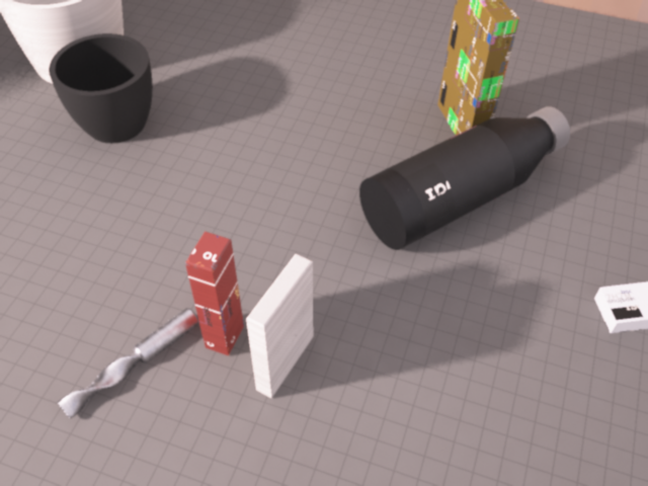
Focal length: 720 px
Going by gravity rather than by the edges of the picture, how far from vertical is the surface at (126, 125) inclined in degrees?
15 deg
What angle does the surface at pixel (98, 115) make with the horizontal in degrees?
83 deg
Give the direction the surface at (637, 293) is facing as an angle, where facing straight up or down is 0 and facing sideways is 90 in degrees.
0 deg
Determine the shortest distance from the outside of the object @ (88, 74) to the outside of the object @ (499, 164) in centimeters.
16.3 centimetres
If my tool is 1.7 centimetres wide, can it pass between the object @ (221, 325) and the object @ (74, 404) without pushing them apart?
No
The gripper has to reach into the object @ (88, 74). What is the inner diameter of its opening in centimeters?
5.8 centimetres
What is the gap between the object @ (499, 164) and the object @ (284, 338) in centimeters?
7.7 centimetres
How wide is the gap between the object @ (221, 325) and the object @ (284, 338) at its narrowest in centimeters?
2.5 centimetres
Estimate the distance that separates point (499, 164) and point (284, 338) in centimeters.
18.1 centimetres
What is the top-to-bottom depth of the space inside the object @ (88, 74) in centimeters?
5.0 centimetres
